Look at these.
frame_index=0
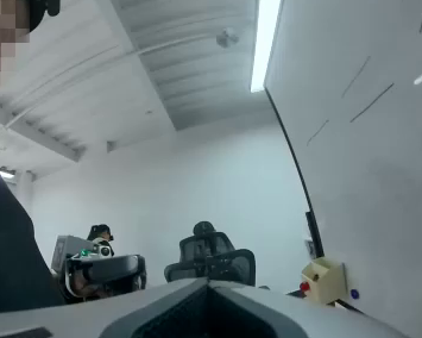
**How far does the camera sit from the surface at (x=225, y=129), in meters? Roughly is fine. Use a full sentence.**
The surface at (x=225, y=129) lies at roughly 2.7 m from the camera.

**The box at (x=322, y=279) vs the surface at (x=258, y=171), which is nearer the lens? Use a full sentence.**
Measured from the camera, the closer of the box at (x=322, y=279) and the surface at (x=258, y=171) is the box at (x=322, y=279).

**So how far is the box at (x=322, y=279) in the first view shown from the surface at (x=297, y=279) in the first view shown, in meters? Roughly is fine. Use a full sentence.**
A straight line from the box at (x=322, y=279) in the first view shown to the surface at (x=297, y=279) in the first view shown would be 2.1 m long.

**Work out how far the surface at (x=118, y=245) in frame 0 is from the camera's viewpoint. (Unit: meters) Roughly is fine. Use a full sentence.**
The range from the camera to the surface at (x=118, y=245) in frame 0 is 2.3 m.

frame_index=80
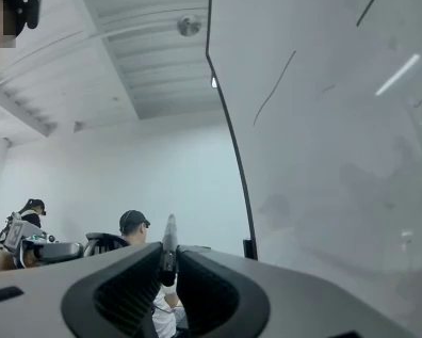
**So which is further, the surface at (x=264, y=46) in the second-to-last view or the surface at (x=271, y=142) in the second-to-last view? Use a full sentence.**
Of the surface at (x=264, y=46) in the second-to-last view and the surface at (x=271, y=142) in the second-to-last view, the camera is farther from the surface at (x=271, y=142) in the second-to-last view.

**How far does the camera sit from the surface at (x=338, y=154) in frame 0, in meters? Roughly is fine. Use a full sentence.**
Along the camera's viewing axis, the surface at (x=338, y=154) in frame 0 is 0.4 m out.

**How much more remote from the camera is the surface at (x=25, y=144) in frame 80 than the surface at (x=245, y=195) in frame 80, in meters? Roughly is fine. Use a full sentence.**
The depth of the surface at (x=25, y=144) in frame 80 minus the depth of the surface at (x=245, y=195) in frame 80 comes out to 1.5 m.

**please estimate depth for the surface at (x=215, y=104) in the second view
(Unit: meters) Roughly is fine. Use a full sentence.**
The surface at (x=215, y=104) in the second view appears at a camera distance of 2.6 m.

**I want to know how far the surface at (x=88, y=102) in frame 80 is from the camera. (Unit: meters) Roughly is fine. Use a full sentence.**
The camera's distance to the surface at (x=88, y=102) in frame 80 comes out to 1.8 m.

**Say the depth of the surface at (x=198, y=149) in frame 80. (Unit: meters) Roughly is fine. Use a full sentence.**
In camera coordinates, the surface at (x=198, y=149) in frame 80 has a depth of 2.3 m.

